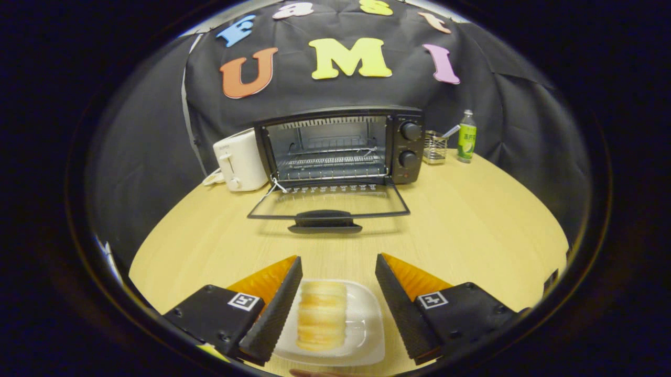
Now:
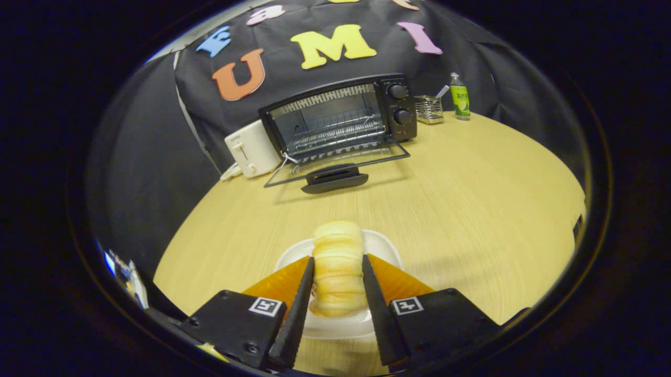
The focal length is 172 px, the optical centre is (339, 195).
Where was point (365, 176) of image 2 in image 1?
[358, 227]
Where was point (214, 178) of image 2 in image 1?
[197, 177]
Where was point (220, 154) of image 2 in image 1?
[208, 152]
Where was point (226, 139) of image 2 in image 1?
[215, 146]
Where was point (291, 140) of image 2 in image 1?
[284, 159]
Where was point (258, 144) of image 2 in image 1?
[247, 158]
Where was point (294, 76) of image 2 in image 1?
[301, 85]
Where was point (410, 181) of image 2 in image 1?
[403, 236]
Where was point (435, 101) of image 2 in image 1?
[441, 140]
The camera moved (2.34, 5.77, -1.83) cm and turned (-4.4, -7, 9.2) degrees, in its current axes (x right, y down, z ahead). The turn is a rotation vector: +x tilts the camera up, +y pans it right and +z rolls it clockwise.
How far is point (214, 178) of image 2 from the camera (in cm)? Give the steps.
In image 1: (197, 177)
Lens distortion: too large to triangulate
Depth ≈ 80.8 cm
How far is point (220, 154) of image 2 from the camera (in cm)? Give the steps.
In image 1: (208, 152)
Lens distortion: too large to triangulate
Depth ≈ 78.0 cm
